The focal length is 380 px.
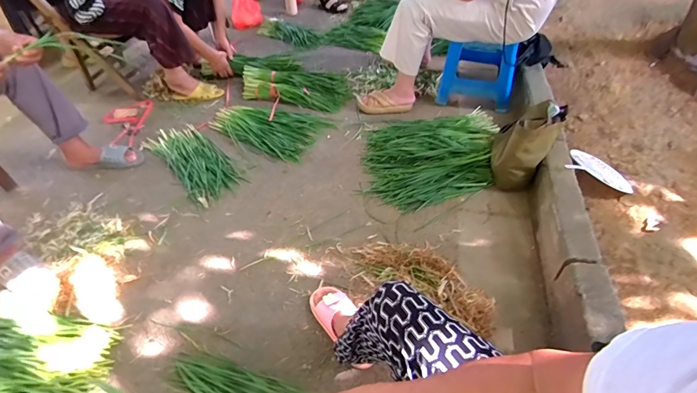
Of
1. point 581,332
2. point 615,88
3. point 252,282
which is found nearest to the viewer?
point 581,332

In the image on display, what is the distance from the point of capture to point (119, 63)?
2.042 m

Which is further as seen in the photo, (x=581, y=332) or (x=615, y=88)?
(x=615, y=88)

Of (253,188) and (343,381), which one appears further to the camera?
(253,188)

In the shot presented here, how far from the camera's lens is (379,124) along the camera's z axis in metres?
1.556

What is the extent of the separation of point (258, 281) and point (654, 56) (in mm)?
2249

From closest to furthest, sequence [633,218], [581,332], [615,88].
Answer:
[581,332] < [633,218] < [615,88]

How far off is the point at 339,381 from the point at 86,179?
3.890 ft

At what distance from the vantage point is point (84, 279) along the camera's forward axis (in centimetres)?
105.9

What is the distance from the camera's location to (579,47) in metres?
2.009

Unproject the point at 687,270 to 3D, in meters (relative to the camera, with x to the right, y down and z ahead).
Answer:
(0.990, 0.217, 1.094)

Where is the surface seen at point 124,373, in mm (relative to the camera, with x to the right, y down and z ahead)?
(-546, 430, 915)

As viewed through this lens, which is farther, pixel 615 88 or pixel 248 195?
pixel 615 88

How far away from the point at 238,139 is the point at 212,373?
89.8cm

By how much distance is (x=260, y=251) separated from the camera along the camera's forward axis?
1.156 metres

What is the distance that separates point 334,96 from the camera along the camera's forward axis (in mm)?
1700

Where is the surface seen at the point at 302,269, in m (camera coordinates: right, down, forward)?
(-0.136, 0.215, 1.101)

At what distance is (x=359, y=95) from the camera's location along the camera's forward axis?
1.717 m

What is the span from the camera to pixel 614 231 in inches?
46.71

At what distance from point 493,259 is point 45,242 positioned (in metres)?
1.394

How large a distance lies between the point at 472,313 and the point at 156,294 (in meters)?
0.851

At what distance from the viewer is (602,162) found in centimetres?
135.6

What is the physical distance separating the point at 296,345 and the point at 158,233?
60.0 cm
